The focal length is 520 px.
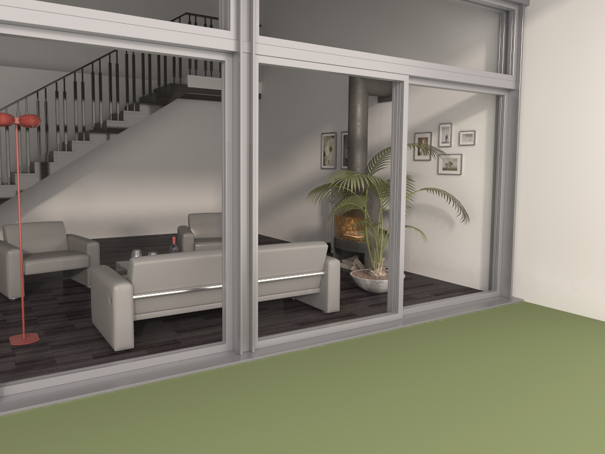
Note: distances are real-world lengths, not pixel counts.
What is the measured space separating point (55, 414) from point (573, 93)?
5034 mm

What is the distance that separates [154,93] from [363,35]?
12.7 feet

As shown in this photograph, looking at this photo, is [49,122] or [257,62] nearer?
[257,62]

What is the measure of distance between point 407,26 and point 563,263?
3.58m

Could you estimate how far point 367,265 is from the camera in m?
6.75

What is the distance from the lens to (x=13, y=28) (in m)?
3.04

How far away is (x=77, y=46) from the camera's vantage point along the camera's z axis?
10241 mm

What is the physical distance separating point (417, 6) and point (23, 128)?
22.2ft

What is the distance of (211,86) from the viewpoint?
9682 millimetres

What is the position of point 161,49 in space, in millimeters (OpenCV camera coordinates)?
(-945, -1050, 3509)

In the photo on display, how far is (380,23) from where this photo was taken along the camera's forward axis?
728 centimetres

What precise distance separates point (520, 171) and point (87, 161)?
7.44m

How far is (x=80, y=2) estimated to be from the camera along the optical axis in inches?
402

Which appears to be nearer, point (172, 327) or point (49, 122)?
point (172, 327)

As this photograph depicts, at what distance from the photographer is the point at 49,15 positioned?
10.0 ft

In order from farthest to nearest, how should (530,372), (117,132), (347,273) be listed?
(117,132) > (347,273) > (530,372)

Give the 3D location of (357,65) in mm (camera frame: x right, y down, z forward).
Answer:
(454, -1156, 4301)

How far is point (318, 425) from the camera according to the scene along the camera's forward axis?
2883mm

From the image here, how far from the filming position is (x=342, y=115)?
808 centimetres

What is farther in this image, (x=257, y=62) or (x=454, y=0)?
(x=454, y=0)

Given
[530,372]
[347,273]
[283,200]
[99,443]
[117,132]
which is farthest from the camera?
[283,200]

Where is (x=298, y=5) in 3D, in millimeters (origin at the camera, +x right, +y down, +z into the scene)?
(-66, -3470, 9011)

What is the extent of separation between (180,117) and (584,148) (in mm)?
7591
